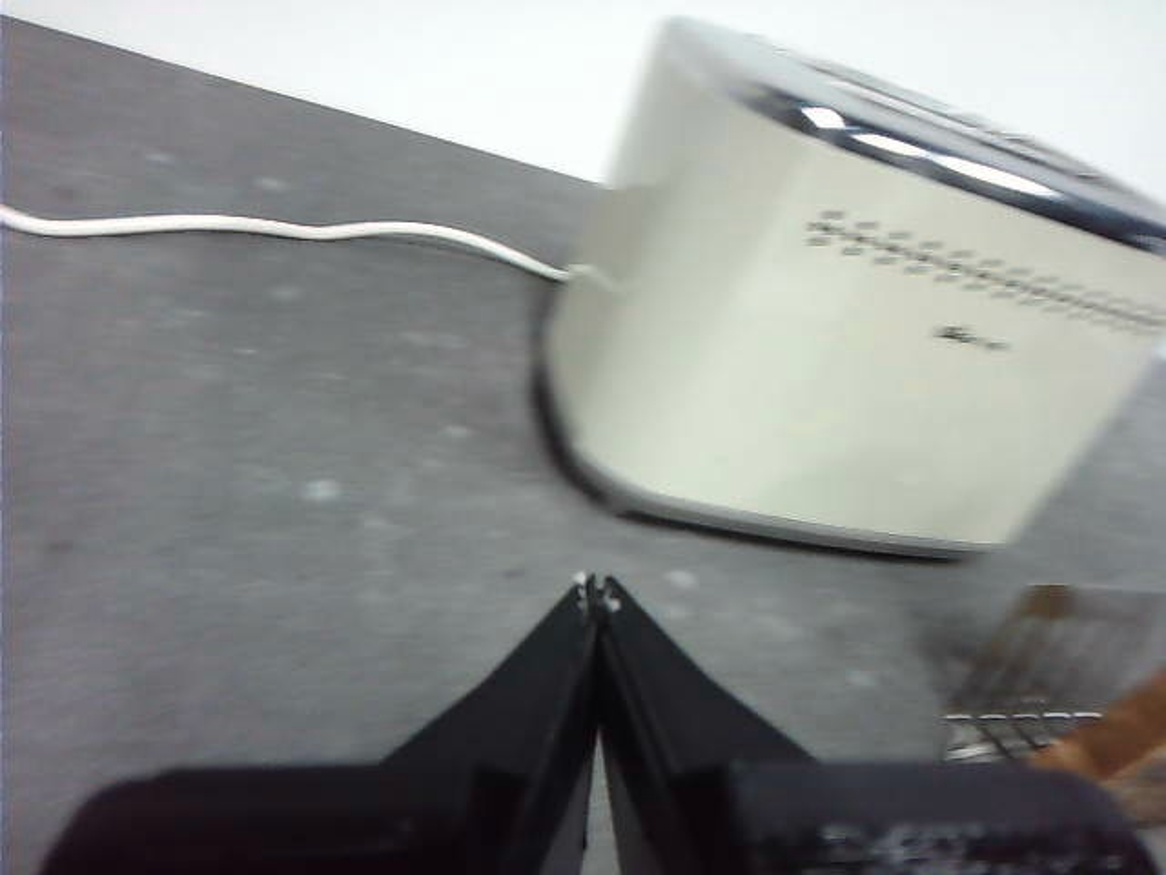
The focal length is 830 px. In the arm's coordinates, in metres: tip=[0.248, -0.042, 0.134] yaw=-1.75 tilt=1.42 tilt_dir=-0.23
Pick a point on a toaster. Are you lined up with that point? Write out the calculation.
Toaster: pixel (820, 347)
Going straight down, the gripper lands: below the image
Error right in the image ≈ 0.088 m
Error up in the image ≈ 0.181 m
Image right, in the arm's axes = (cos(yaw), sin(yaw)) = (cos(-1.75), sin(-1.75)) = (-0.178, -0.984)
Image up, in the arm's axes = (-sin(yaw), cos(yaw)) = (0.984, -0.178)
Move = error right × image right + error up × image up = 0.088 × (-0.178, -0.984) + 0.181 × (0.984, -0.178) = (0.162, -0.119) m
Goal = tip + move = (0.248, -0.042) + (0.162, -0.119) = (0.410, -0.161) m
Length of the move = √(0.162² + (-0.119)²) = 0.201 m
Lined up (within 0.02 m)? 0.201 ≥ 0.02, so no
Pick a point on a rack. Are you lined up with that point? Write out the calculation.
Rack: pixel (1041, 682)
Going straight down, the gripper lands: below the image
Error right in the image ≈ 0.243 m
Error up in the image ≈ 0.161 m
Image right, in the arm's axes = (cos(yaw), sin(yaw)) = (cos(-1.75), sin(-1.75)) = (-0.178, -0.984)
Image up, in the arm's axes = (-sin(yaw), cos(yaw)) = (0.984, -0.178)
Move = error right × image right + error up × image up = 0.243 × (-0.178, -0.984) + 0.161 × (0.984, -0.178) = (0.115, -0.268) m
Goal = tip + move = (0.248, -0.042) + (0.115, -0.268) = (0.363, -0.310) m
Length of the move = √(0.115² + (-0.268)²) = 0.292 m
Lined up (within 0.02 m)? 0.292 ≥ 0.02, so no
